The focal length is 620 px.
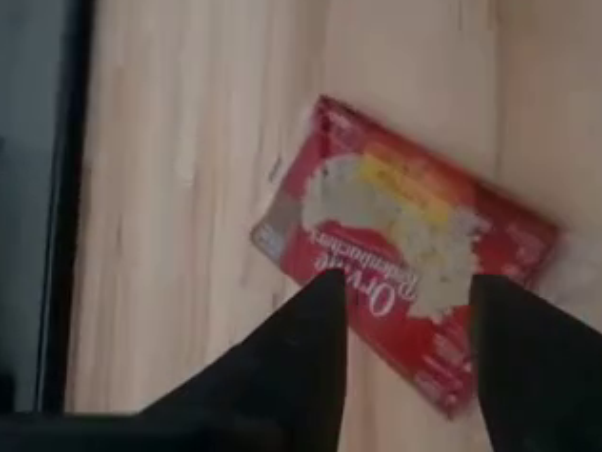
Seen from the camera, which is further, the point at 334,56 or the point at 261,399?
the point at 334,56

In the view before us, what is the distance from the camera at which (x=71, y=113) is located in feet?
1.820

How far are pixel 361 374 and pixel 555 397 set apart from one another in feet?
0.912

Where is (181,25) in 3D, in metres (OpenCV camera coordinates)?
(-0.091, -0.156, 0.483)

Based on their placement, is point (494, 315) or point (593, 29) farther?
point (593, 29)

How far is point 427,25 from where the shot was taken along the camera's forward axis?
1.086 feet

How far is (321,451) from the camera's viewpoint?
0.079 metres

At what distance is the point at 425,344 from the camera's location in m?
0.298

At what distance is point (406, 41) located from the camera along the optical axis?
1.116ft

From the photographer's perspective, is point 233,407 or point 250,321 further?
point 250,321

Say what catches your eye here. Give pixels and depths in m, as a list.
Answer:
- bag (402, 246): 0.312 m

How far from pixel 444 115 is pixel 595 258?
107 millimetres

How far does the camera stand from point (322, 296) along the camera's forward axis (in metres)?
0.093

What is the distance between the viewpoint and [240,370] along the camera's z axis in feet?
0.229

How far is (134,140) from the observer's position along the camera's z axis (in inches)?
20.06

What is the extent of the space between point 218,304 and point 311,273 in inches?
3.70

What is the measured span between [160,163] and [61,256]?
0.444 feet

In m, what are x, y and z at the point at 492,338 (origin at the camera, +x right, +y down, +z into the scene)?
(0.029, 0.017, 0.091)
